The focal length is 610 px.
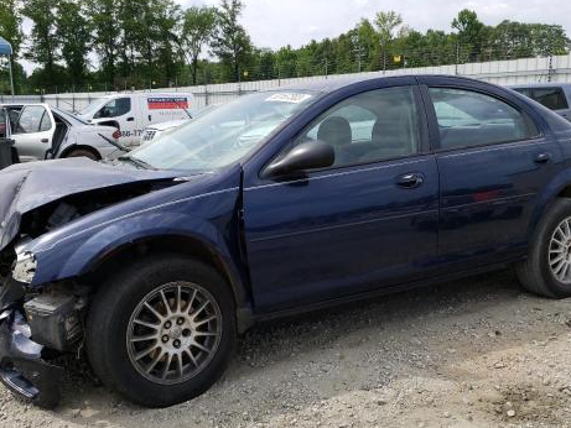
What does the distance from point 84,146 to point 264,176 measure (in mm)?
9164

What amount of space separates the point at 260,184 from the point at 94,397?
1.51 m

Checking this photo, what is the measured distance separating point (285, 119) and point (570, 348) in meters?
2.33

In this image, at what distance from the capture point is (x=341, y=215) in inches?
141

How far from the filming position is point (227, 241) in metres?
3.34

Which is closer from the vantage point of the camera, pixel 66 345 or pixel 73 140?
pixel 66 345

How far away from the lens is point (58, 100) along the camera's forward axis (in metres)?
43.1

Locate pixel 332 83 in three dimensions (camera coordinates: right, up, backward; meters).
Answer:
(0.31, 0.86, -4.05)

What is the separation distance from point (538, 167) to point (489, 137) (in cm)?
46

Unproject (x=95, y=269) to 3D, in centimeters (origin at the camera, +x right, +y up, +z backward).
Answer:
(-96, -28, -308)

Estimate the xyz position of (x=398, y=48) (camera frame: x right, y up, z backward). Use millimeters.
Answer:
(13712, 20065, -74621)

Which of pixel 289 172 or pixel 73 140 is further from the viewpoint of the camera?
pixel 73 140

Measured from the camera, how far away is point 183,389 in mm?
3231

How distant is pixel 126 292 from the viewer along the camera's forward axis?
10.0 ft

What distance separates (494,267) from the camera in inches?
173

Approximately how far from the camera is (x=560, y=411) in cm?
311

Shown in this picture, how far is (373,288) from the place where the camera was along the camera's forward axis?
382 cm

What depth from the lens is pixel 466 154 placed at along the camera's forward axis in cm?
414

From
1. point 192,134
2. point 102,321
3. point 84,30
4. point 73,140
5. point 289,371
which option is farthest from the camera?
point 84,30

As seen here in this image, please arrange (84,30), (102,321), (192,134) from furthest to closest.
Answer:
(84,30)
(192,134)
(102,321)

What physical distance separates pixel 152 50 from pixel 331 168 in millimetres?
80927

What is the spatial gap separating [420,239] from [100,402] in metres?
2.17

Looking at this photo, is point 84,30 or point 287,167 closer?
point 287,167
